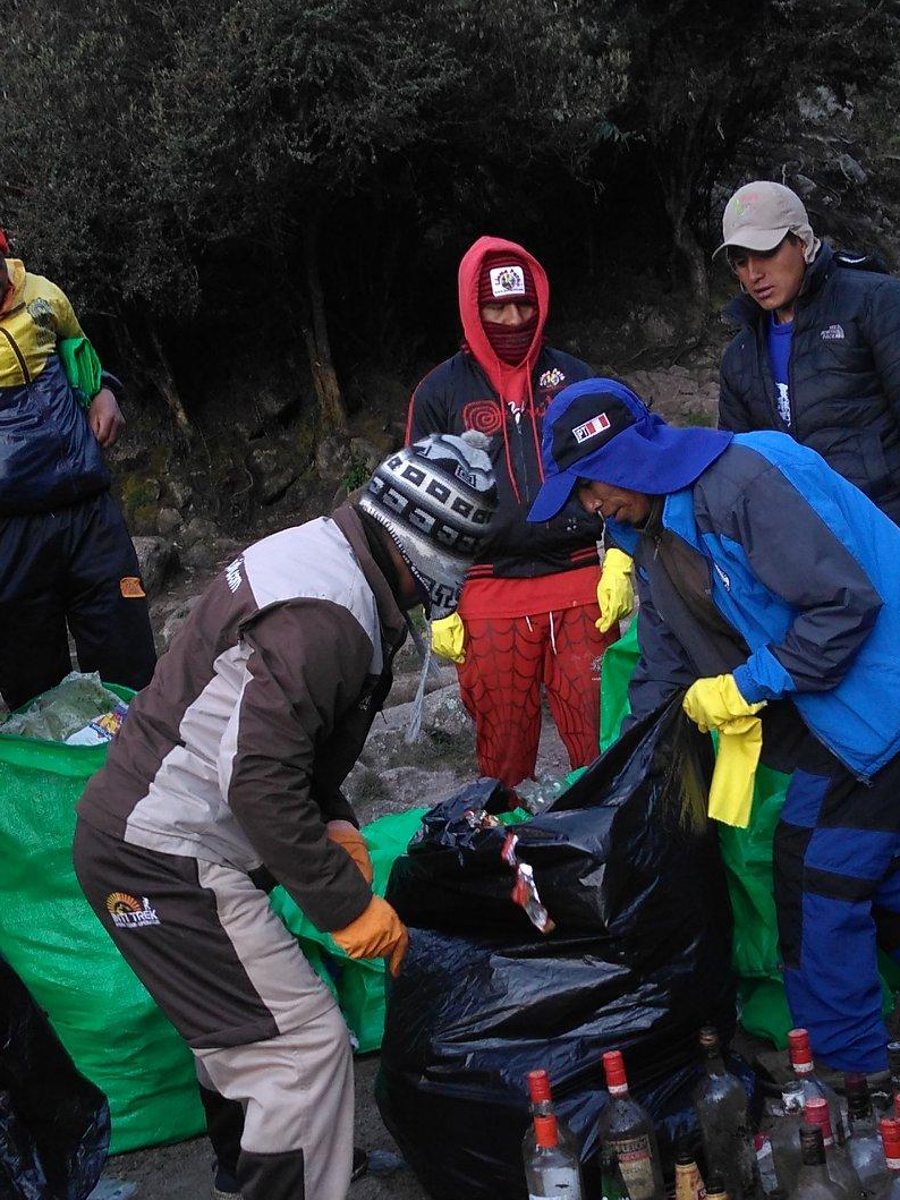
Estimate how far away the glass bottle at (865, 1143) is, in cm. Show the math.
Edge pixels: (851, 1073), (873, 1194)
Actual size: about 22.2 cm
Size in the image = sqrt((873 - 851)^2 + (1194 - 1073)^2) = 123 px
Focal length: about 1620 px
Depth = focal length * actual size / size in the image = 1620 * 22.2 / 123 = 292.4 cm
